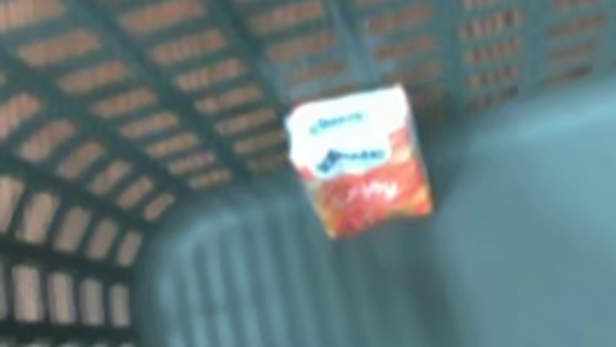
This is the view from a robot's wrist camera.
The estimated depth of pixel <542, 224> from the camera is 36.0 cm.
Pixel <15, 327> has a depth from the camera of 29.2 cm.
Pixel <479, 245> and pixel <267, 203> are 10.9 cm apart.
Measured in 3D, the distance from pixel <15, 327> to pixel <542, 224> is 23.5 cm.
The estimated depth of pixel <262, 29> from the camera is 26.2 cm.
